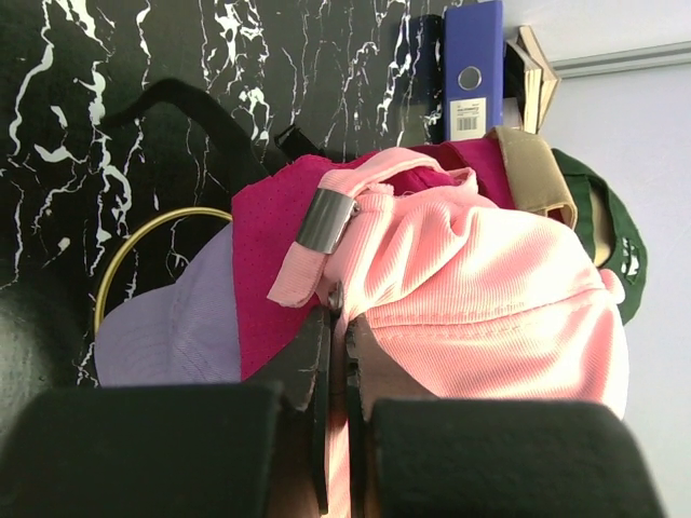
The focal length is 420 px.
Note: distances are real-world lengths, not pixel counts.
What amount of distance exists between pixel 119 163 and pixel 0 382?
0.437 ft

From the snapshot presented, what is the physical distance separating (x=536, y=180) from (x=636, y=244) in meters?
0.10

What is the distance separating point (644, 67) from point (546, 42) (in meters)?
0.17

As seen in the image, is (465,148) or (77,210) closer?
(77,210)

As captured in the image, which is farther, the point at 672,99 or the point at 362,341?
the point at 672,99

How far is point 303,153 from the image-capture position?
37.2 centimetres

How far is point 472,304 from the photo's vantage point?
0.14 m

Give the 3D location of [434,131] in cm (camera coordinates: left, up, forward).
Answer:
(-12.2, 18.3, 58.4)

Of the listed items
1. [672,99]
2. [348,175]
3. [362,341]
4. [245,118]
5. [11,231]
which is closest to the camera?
[362,341]

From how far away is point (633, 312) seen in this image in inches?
12.32

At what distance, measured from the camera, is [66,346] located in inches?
9.37

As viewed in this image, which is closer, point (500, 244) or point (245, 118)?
point (500, 244)

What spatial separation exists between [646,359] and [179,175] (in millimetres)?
796

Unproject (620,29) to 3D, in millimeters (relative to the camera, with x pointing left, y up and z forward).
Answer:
(-450, 384, 685)

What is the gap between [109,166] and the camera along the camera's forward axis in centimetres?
24.5

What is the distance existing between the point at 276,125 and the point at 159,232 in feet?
0.44

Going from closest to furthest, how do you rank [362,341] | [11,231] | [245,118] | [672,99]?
1. [362,341]
2. [11,231]
3. [245,118]
4. [672,99]

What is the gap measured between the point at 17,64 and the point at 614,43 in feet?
2.83

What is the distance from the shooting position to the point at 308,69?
1.210ft

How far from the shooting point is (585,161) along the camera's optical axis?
0.79 meters

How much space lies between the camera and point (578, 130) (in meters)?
0.80

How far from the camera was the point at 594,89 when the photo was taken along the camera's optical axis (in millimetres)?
783

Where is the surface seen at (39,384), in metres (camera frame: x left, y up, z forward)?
(0.170, -0.067, 0.229)
